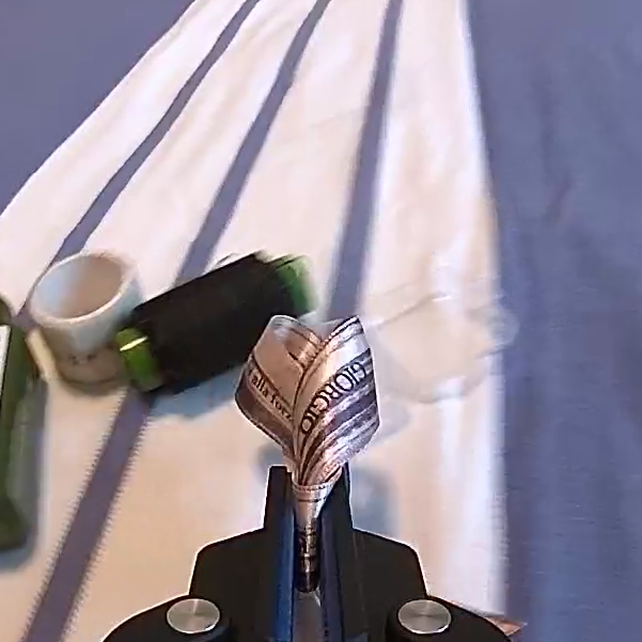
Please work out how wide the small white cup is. 3.0 centimetres
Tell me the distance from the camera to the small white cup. 18.8 centimetres
